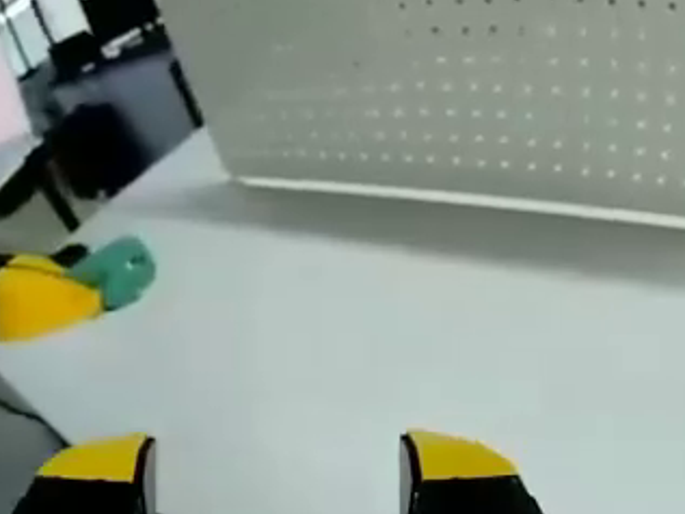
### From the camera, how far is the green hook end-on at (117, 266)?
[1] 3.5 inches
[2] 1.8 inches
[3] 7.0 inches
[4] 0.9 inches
3

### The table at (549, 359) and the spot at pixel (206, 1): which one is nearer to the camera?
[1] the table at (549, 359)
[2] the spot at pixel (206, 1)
1

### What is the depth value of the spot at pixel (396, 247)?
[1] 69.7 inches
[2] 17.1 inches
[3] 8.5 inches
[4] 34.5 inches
2

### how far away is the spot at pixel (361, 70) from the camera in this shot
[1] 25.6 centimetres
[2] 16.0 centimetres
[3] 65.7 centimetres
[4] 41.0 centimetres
4

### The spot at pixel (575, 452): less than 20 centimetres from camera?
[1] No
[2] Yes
1

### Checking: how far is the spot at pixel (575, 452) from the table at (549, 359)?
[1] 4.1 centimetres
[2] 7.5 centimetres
2

